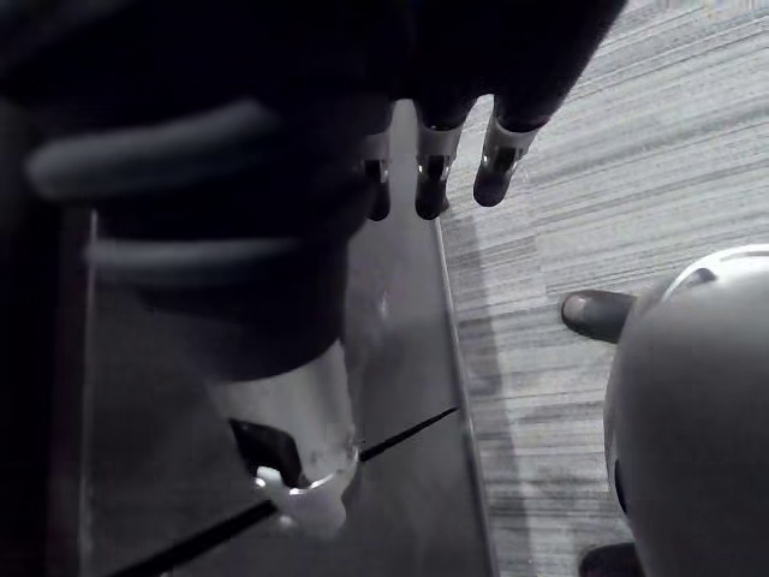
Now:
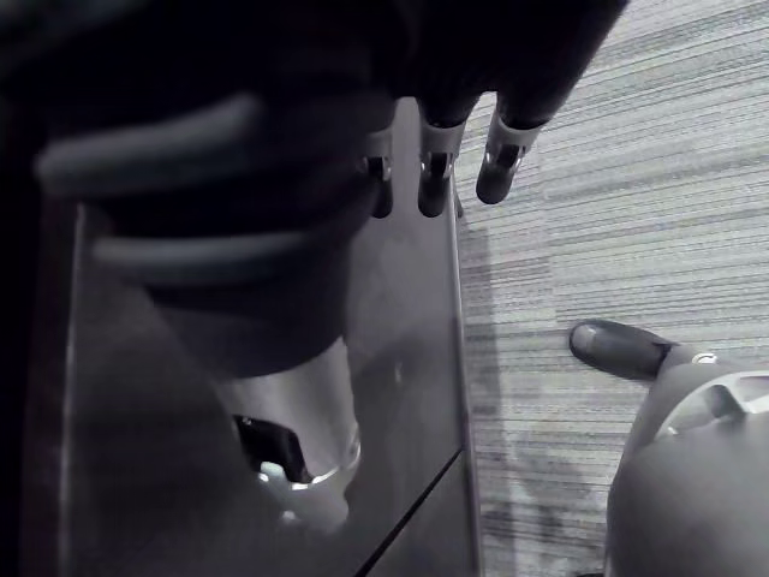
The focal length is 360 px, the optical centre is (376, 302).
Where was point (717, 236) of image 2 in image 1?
[692, 199]
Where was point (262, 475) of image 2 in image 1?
on the gripper
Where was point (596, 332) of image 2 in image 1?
[586, 301]
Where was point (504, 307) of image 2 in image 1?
[496, 289]
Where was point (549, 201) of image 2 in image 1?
[530, 184]
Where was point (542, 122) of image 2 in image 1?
on the gripper
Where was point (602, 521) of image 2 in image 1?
[612, 489]
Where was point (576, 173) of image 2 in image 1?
[551, 156]
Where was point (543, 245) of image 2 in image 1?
[528, 226]
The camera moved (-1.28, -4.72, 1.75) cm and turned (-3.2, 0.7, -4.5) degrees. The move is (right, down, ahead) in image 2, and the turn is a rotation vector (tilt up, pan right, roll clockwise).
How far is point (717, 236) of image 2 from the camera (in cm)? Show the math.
Match in image 1: (692, 199)
Lens distortion: small
Without the rotation = (692, 199) rotated by (3.2, -0.7, 4.5) degrees = (697, 203)
Disparity in y = 203 - 236 = -33 px
Pixels from centre = 203 - 302 = -99 px
Depth = (focal length × move down - pixels from centre × move ahead) / disparity = (360 × (-4.72) - (-99) × 1.75) / (-33) = (-1699.2 - (-173.25)) / (-33) = -1525.95 / (-33) = 46.2 cm
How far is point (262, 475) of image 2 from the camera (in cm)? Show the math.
Match in image 1: it moves with the camera, so can't triangulate
Estimated depth ≈ 8.5 cm
